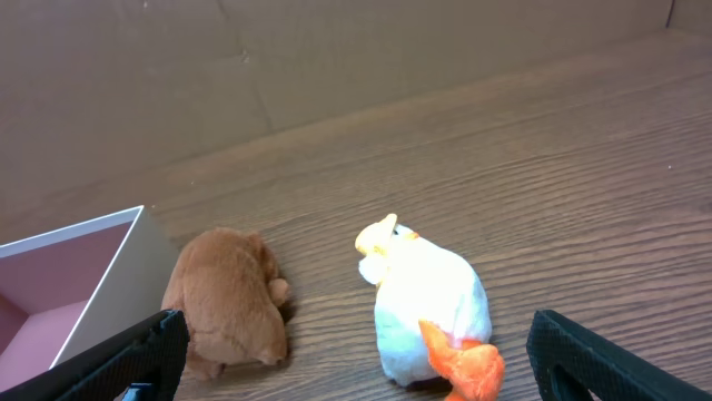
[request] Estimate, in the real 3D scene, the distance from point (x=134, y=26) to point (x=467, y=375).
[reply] 59.5cm
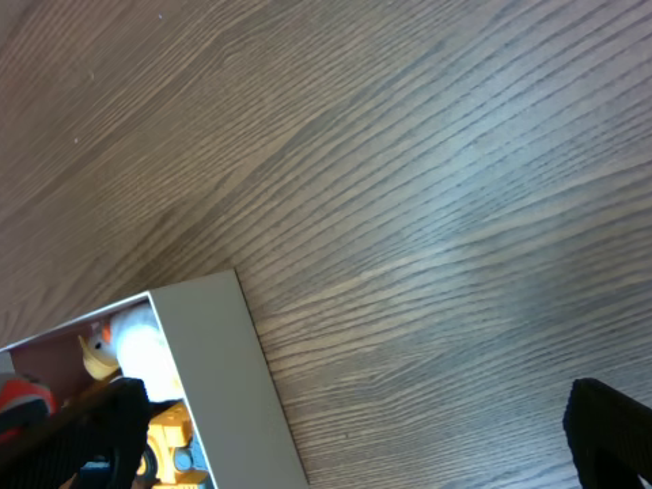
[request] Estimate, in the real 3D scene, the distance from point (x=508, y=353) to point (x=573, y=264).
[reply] 7.2cm
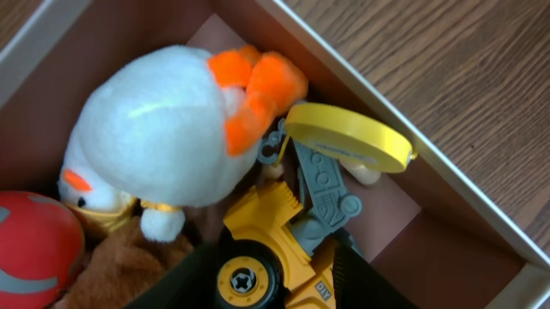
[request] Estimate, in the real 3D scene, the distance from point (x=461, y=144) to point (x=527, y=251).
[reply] 9.7cm
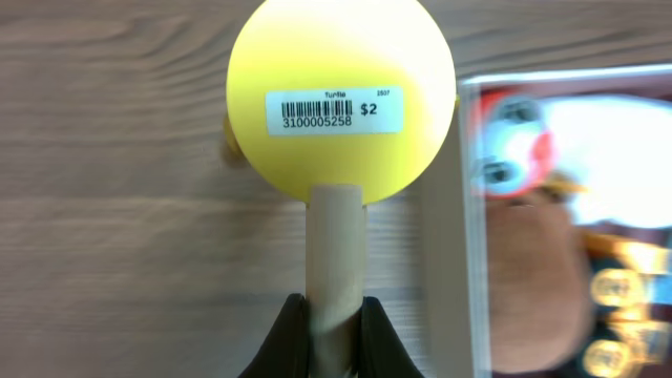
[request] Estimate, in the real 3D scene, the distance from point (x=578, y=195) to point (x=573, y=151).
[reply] 2.7cm
